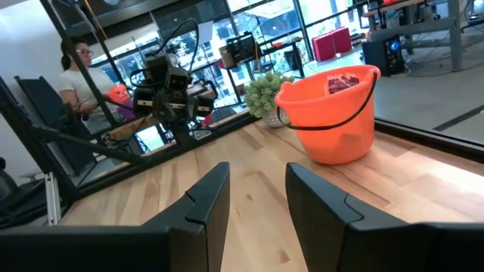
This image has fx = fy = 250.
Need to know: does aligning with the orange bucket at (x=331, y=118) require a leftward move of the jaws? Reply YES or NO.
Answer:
NO
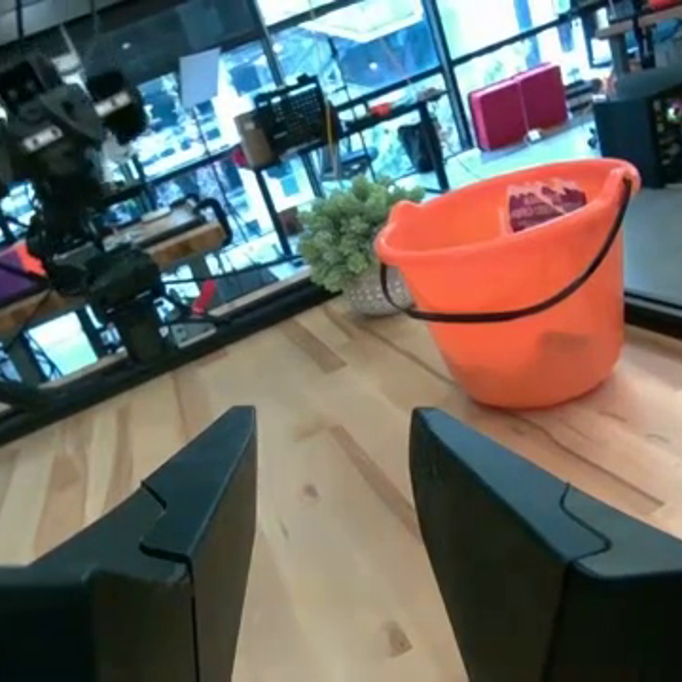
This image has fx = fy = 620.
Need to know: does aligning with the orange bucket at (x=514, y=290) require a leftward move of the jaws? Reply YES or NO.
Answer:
NO
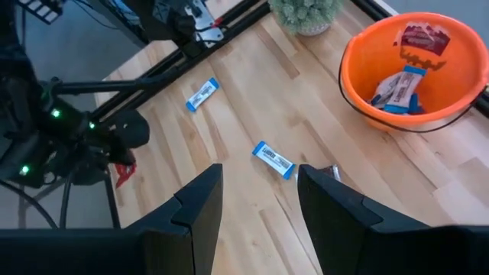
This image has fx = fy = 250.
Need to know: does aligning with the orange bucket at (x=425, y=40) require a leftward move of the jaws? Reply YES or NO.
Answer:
NO
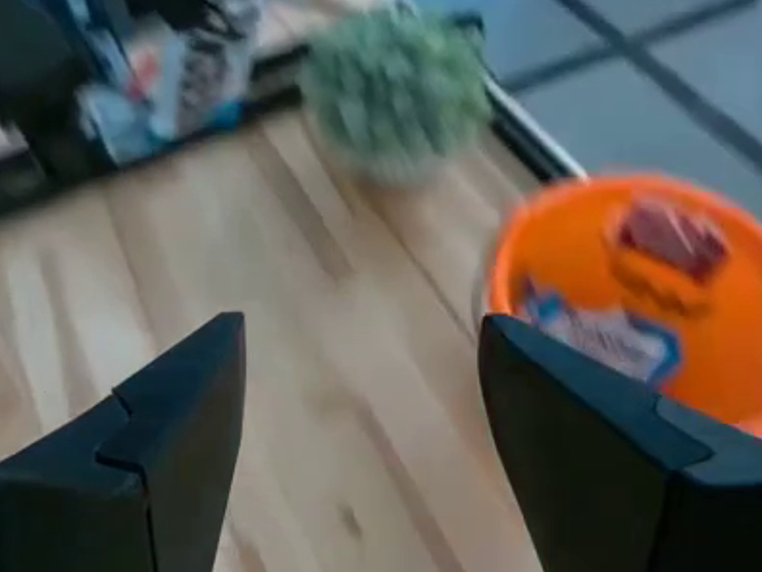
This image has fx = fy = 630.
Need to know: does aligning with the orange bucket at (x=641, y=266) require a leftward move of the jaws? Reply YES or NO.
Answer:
NO
